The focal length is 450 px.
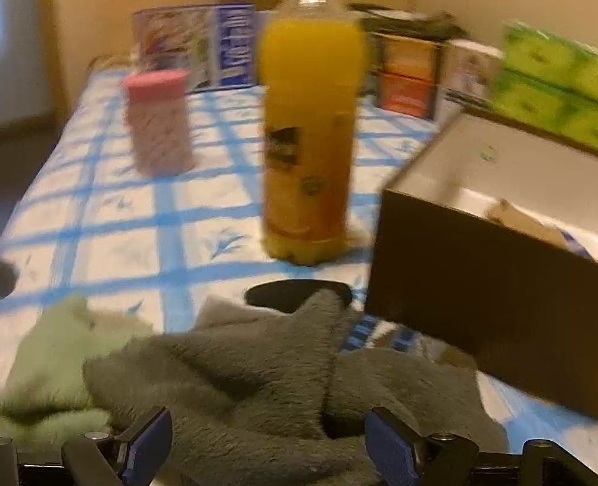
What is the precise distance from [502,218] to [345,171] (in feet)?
0.707

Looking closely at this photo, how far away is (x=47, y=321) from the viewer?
0.270 m

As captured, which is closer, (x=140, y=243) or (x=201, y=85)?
(x=140, y=243)

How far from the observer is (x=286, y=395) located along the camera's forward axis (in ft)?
0.680

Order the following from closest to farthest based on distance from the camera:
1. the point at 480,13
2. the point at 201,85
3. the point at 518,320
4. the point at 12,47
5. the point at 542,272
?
the point at 542,272, the point at 518,320, the point at 201,85, the point at 480,13, the point at 12,47

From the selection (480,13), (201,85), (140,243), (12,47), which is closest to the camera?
(140,243)

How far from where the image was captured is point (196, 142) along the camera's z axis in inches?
27.61

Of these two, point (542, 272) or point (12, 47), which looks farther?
point (12, 47)

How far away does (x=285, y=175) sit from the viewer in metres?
0.382

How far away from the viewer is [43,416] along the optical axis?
0.687ft

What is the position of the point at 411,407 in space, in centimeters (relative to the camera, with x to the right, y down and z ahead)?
(6.1, 8.5, 22.0)

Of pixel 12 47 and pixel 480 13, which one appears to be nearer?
pixel 480 13

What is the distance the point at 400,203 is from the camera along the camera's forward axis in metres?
0.277

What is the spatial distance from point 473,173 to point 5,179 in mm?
2290

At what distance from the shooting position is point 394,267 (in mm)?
301

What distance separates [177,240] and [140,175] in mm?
191

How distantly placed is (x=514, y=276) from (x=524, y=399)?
0.096 m

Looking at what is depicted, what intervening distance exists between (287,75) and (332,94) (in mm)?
38

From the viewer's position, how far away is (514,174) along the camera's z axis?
539 millimetres

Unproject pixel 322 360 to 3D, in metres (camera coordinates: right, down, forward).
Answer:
(0.012, 0.059, 0.220)

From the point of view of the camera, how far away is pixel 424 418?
215mm

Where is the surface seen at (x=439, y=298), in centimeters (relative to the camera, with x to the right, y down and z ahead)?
(9.6, 3.6, 29.2)

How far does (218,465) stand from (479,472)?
0.452ft
